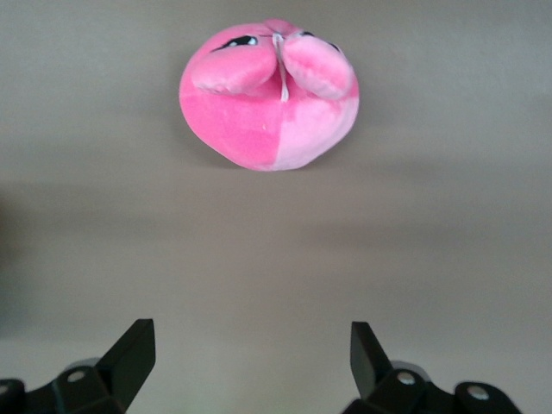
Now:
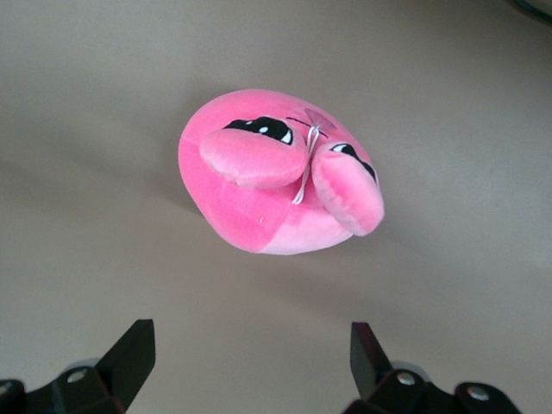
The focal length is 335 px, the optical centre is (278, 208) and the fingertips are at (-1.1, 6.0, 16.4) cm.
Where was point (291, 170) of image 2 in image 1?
[264, 62]
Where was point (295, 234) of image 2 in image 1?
[296, 128]
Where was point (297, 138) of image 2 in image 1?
[262, 41]
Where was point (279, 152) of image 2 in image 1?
[249, 51]
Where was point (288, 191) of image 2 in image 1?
[275, 93]
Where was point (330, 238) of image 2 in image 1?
[328, 125]
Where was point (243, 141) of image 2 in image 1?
[219, 54]
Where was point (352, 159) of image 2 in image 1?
[310, 37]
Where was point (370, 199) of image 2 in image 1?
[333, 60]
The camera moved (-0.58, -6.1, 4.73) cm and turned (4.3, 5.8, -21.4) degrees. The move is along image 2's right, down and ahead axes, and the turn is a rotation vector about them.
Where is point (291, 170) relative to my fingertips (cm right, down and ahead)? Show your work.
In image 1: (264, 62)
Lens distortion: small
Without the rotation = (264, 62) rotated by (-4.3, -5.8, 21.4) degrees = (280, 89)
Parallax in y = 89 − 170 = -81 px
Pixels from centre = 89 − 208 = -119 px
Depth = (focal length × move down − pixels from centre × move ahead) ÷ parallax = (335 × (-6.1) − (-119) × 4.73) ÷ (-81) = (-2043.5 − (-562.87)) ÷ (-81) = -1480.63 ÷ (-81) = 18.3 cm
Right of the camera = (x − centre x) × depth ÷ focal length = (291 − 278) × 18.3 ÷ 335 = 0.7 cm
Down from the camera = (y − centre y) × depth ÷ focal length = (170 − 208) × 18.3 ÷ 335 = -2.1 cm
From the fingertips = (right, down, depth) − fingertips = (0.7, -2.1, 18.3) − (-1.1, 6.0, 16.4) = (1.8, -8.1, 1.9) cm
Between the fingers? no
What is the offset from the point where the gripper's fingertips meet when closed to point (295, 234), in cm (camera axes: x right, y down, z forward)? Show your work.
In image 1: (296, 128)
Lens distortion: small
Without the rotation = (296, 128) rotated by (-4.3, -5.8, 21.4) degrees = (286, 159)
Parallax in y = 159 − 234 = -75 px
Pixels from centre = 159 − 208 = -49 px
Depth = (focal length × move down − pixels from centre × move ahead) ÷ parallax = (335 × (-6.1) − (-49) × 4.73) ÷ (-75) = (-2043.5 − (-231.77)) ÷ (-75) = -1811.73 ÷ (-75) = 24.2 cm
Right of the camera = (x − centre x) × depth ÷ focal length = (295 − 278) × 24.2 ÷ 335 = 1.2 cm
Down from the camera = (y − centre y) × depth ÷ focal length = (234 − 208) × 24.2 ÷ 335 = 1.9 cm
From the fingertips = (right, down, depth) − fingertips = (1.2, 1.9, 24.2) − (-1.1, 6.0, 16.4) = (2.3, -4.1, 7.8) cm
Between the fingers? no
